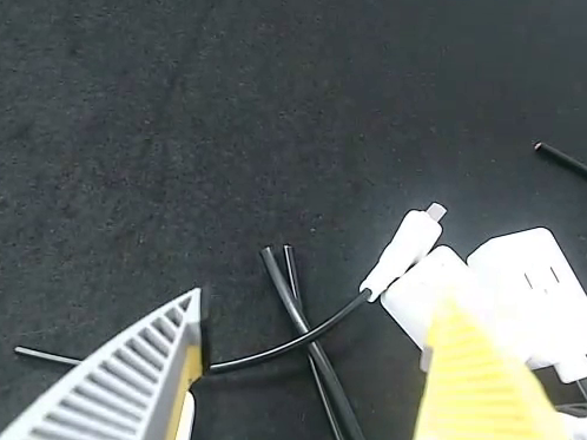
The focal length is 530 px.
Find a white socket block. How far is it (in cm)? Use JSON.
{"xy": [531, 290], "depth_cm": 20.0}
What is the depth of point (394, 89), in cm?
26.9
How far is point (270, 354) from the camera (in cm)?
19.1
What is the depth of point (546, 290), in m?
0.200
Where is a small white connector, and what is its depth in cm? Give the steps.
Position in the image: (407, 250)
Endpoints: (389, 243), (417, 261)
Apparent size = √((417 − 389)² + (261 − 243)²) = 33 px
Physical size ≈ 1.2 cm
Depth = focal length × physical size / apparent size = 530 × 1.2 / 33 = 19.3 cm
